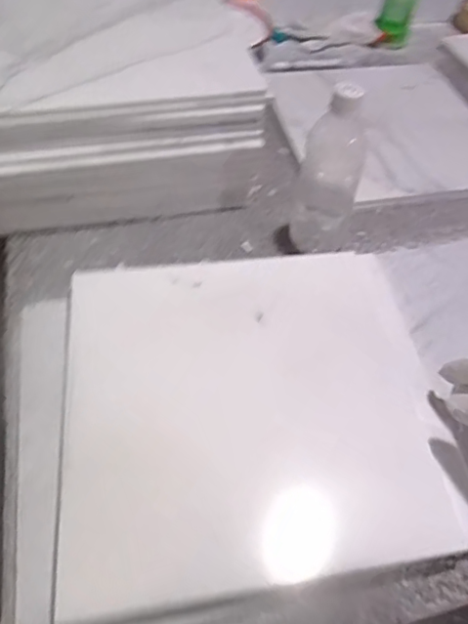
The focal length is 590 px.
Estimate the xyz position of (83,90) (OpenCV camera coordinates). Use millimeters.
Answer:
(-166, -246, 625)

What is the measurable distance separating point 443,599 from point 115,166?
496 mm

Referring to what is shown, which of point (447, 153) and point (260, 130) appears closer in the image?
point (260, 130)

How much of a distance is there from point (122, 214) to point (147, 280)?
0.125 m

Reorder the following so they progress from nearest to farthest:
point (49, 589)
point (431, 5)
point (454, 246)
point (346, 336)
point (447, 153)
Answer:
point (49, 589), point (346, 336), point (454, 246), point (447, 153), point (431, 5)

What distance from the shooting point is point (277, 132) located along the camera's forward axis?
2.615 ft

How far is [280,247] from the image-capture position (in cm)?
67.3

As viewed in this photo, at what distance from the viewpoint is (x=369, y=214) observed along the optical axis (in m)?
0.718

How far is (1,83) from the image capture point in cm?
60.1

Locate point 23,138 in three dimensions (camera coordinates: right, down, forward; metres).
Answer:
(-0.212, -0.178, 0.582)

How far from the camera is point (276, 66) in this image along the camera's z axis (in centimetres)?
90.0

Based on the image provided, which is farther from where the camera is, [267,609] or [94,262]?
[94,262]

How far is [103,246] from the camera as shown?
0.662 meters

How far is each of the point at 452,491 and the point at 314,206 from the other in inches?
12.79

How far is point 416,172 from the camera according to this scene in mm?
752

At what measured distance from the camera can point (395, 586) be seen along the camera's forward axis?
489 millimetres

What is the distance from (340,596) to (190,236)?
1.278ft

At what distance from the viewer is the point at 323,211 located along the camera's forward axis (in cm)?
67.3

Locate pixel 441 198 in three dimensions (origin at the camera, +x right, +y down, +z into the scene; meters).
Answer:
(0.269, -0.149, 0.738)

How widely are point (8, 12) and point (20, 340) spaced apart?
36.8 cm

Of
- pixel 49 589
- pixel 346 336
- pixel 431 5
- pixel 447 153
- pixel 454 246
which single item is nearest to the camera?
pixel 49 589

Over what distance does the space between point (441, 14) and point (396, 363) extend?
3.639ft

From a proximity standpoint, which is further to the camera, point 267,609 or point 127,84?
point 127,84
